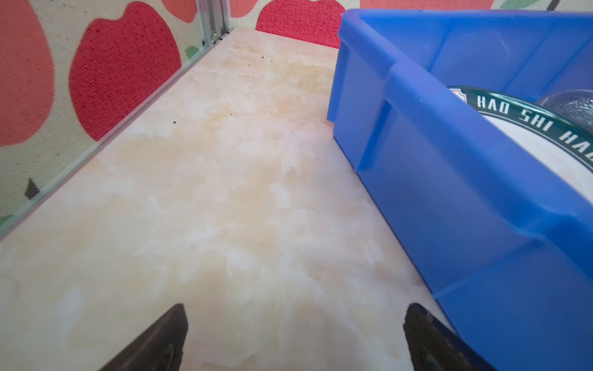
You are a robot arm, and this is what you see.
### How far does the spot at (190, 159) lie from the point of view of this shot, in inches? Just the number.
7.6

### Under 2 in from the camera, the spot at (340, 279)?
no

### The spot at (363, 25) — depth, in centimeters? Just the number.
14.4

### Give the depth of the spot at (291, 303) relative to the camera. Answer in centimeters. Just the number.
13.4

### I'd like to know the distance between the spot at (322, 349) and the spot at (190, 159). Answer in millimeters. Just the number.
163

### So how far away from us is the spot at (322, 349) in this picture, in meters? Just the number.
0.122

